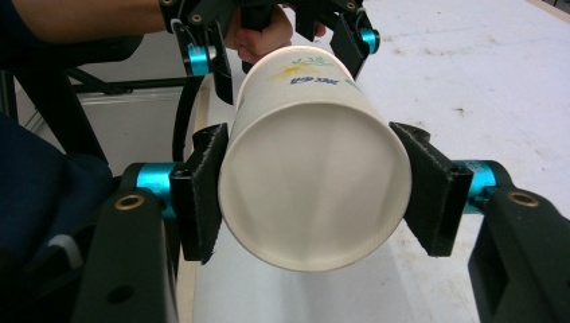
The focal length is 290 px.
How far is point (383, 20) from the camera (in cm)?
44.0
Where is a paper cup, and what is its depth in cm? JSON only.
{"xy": [315, 178], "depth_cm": 8.1}
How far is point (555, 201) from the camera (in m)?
0.221
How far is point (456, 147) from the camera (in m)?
0.262
